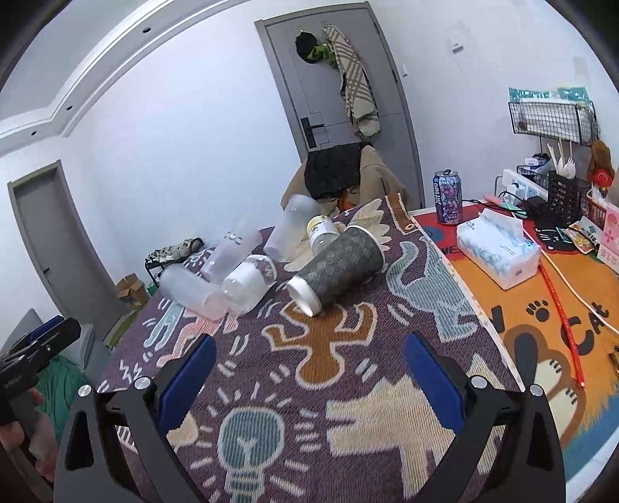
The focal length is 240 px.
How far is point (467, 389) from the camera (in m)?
0.062
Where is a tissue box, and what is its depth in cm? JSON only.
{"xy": [493, 240], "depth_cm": 27.7}
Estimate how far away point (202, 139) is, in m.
1.528
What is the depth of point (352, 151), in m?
0.900
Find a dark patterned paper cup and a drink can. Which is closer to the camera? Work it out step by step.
Dark patterned paper cup: at (353, 257), depth ≈ 32.8 cm
Drink can: at (445, 182), depth ≈ 40.7 cm
Compare the depths: 32.8 < 40.7
Closer to the camera: dark patterned paper cup
